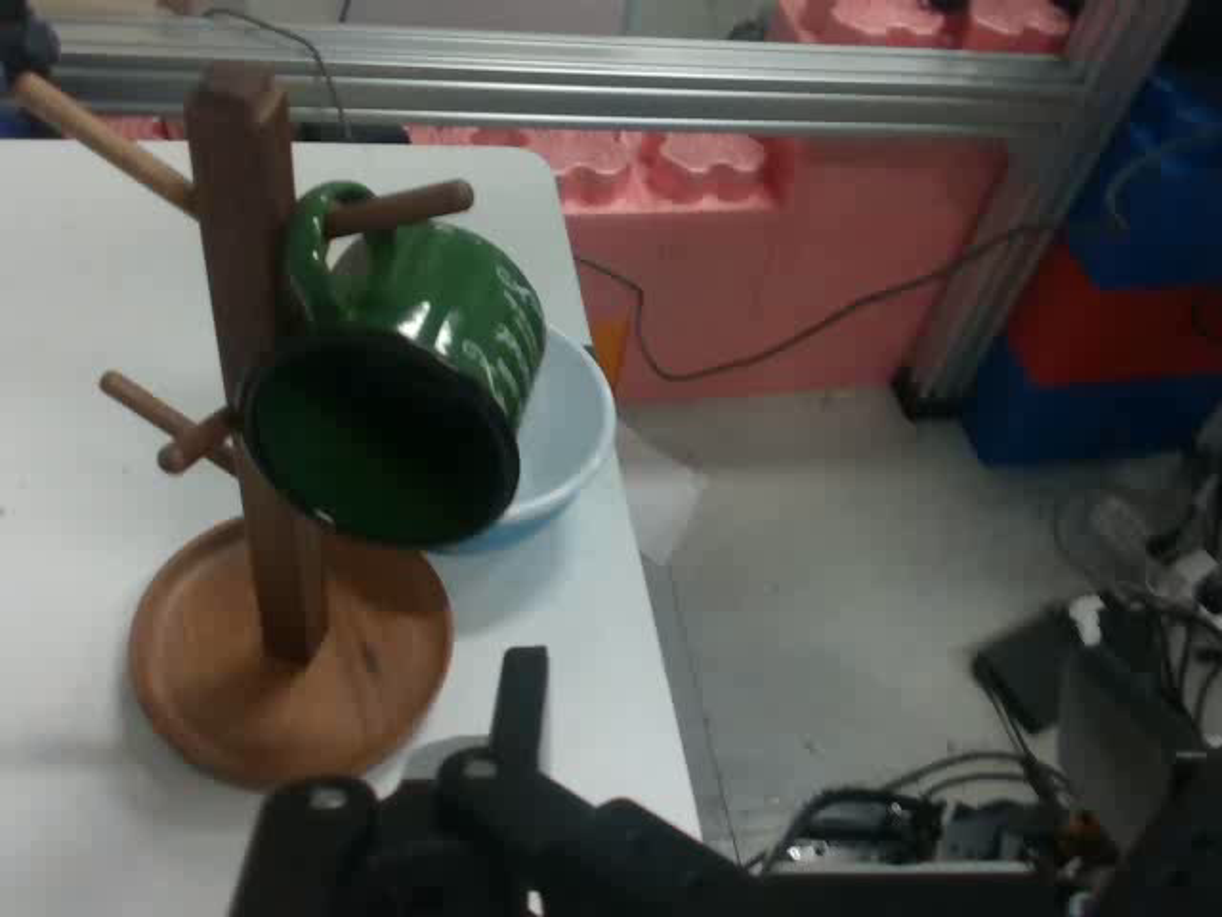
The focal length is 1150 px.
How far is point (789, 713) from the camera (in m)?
1.233
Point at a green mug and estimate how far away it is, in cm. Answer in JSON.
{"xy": [379, 421], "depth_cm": 41.6}
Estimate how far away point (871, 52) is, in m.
1.112
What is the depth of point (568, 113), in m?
1.044
